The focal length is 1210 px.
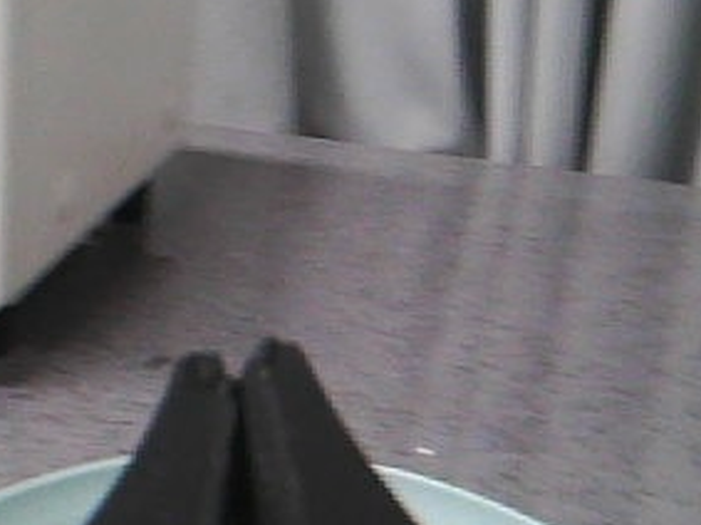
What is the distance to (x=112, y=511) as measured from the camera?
8.6 cm

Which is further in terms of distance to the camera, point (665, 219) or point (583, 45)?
point (583, 45)

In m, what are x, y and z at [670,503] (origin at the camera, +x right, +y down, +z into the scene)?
(0.093, 0.069, 0.379)

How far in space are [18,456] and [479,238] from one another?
0.865ft

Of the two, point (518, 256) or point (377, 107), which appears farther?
point (377, 107)

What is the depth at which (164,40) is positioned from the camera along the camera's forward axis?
49.8 centimetres

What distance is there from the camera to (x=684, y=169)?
0.699 meters

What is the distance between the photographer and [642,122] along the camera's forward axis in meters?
0.678

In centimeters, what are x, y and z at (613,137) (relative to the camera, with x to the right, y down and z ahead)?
(14.6, -7.0, 68.6)

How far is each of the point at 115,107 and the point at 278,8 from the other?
0.249m

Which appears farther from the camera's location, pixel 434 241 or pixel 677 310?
pixel 434 241

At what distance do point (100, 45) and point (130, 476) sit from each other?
35.5cm

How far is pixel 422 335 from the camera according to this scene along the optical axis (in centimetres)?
46.7

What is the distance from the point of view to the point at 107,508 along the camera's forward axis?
86 millimetres

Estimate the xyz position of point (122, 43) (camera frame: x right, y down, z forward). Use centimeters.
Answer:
(-8.6, -8.2, 44.8)

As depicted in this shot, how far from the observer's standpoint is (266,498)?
89mm

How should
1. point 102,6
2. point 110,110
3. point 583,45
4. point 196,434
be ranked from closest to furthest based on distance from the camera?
point 196,434, point 102,6, point 110,110, point 583,45

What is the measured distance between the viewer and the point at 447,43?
0.689 meters

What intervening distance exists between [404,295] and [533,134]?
0.217m

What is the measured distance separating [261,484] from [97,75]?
0.357 meters

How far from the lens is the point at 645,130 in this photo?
2.230 ft

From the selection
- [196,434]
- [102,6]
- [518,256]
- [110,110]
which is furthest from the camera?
[518,256]
